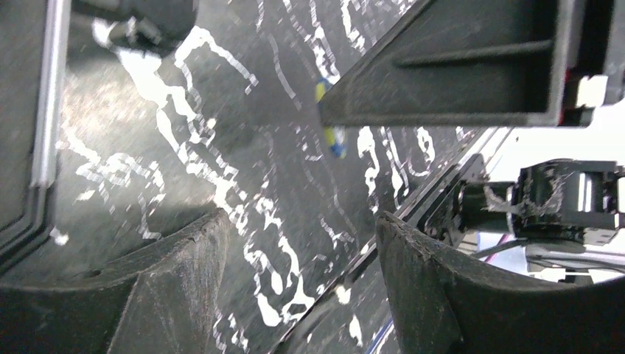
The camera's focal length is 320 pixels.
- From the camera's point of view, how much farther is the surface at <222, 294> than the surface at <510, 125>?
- approx. 0.083 m
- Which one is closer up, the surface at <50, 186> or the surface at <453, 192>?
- the surface at <50, 186>
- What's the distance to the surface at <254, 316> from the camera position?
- approx. 0.199 m
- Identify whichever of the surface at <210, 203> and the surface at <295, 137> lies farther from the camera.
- the surface at <295, 137>
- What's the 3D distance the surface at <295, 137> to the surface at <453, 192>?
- approx. 0.250 m
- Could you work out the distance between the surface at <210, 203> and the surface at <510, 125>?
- approx. 0.149 m
